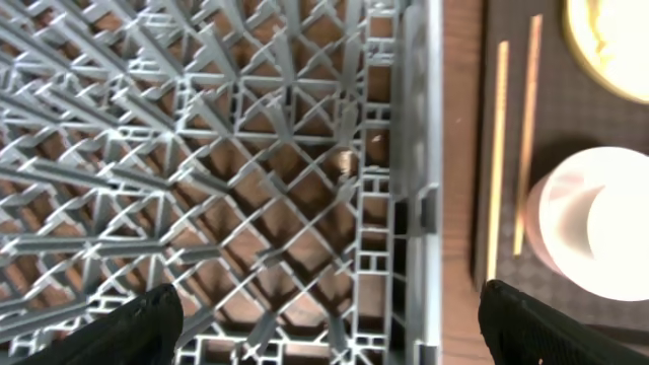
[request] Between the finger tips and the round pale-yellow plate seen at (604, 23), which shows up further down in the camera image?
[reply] In the camera image, the finger tips appear further down.
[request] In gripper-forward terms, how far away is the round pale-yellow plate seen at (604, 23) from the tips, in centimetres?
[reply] Roughly 29.0 cm.
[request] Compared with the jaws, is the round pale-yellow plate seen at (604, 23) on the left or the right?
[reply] Easy: right.
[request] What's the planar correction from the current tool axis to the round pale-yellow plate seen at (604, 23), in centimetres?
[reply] Move the gripper 27.5 cm right and 7.2 cm up.
